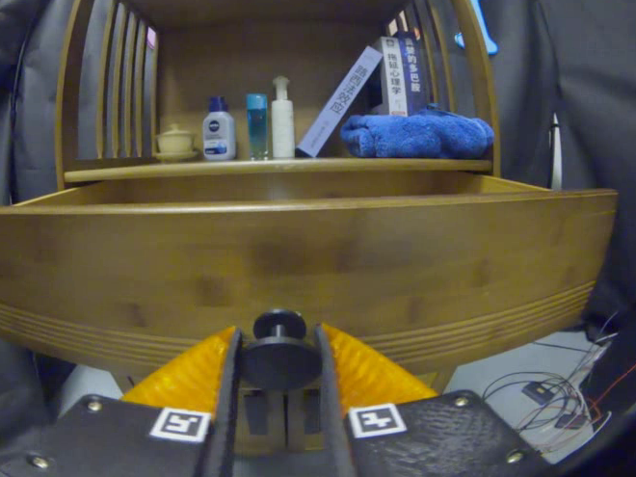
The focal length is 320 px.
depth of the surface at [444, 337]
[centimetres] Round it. 18 centimetres from the camera.
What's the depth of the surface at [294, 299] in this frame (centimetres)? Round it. Roughly 16 centimetres from the viewpoint.
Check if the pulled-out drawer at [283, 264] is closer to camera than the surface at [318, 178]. yes
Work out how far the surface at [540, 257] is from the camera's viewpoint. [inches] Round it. Around 7 inches.
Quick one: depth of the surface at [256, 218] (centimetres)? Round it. About 14 centimetres.
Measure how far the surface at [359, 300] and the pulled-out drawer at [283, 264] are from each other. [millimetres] About 46 millimetres, straight-line.
